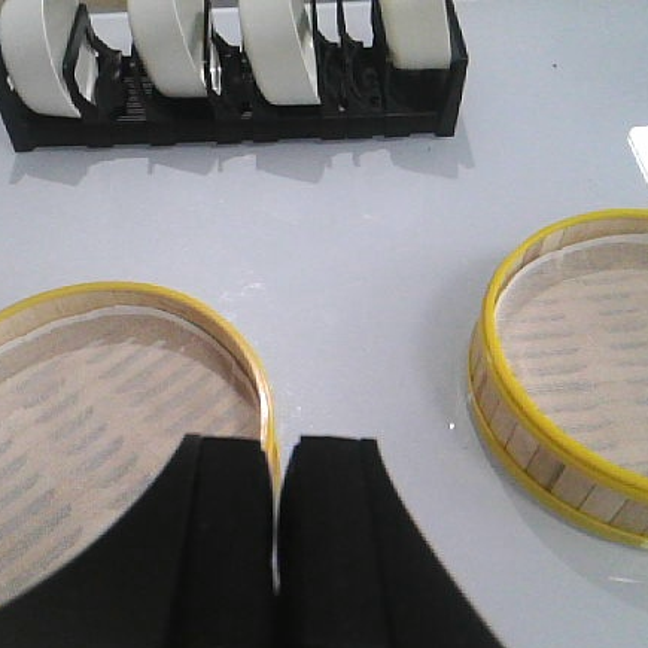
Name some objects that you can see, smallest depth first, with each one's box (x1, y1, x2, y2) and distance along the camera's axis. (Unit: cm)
1. white plate: [238, 0, 320, 106], 59.4 cm
2. white plate: [380, 0, 451, 70], 59.8 cm
3. white plate: [0, 0, 97, 118], 60.0 cm
4. white plate: [128, 0, 219, 98], 60.4 cm

